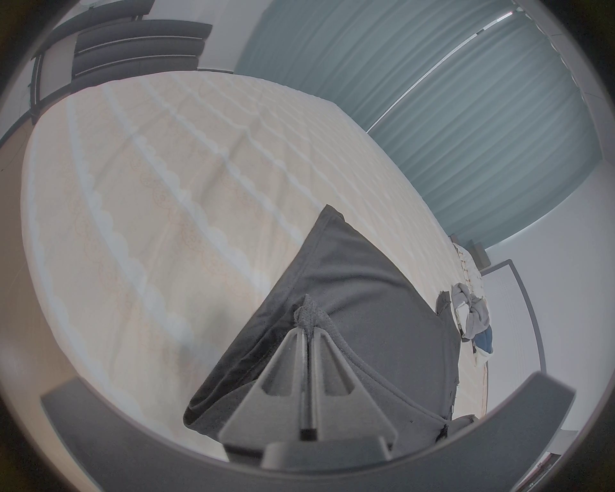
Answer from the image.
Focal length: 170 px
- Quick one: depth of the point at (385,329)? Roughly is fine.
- Looks like 20 centimeters.
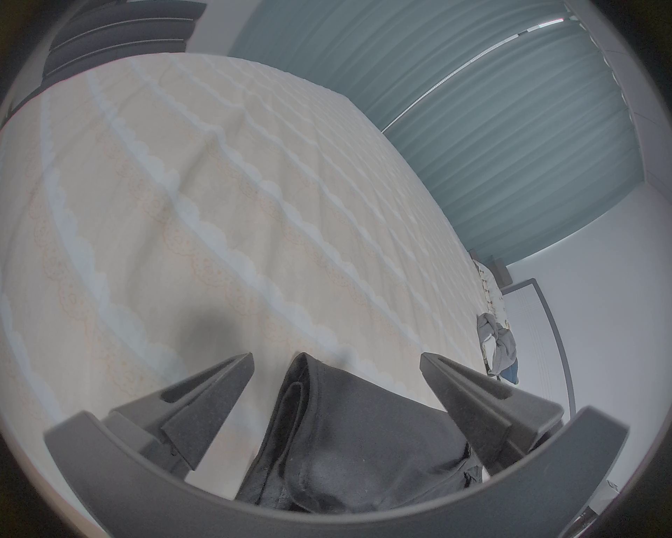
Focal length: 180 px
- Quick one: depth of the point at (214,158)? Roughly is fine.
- Looks like 13 centimeters.
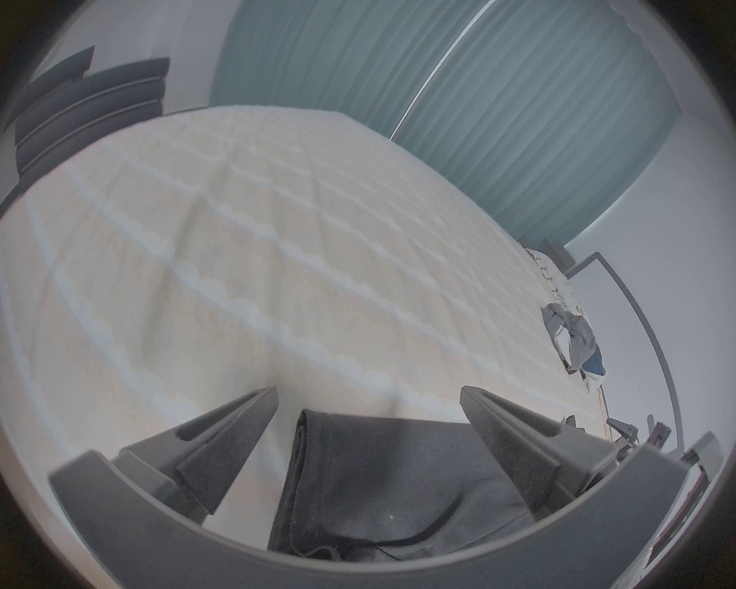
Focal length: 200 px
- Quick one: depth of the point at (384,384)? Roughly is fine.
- Looks like 15 centimeters.
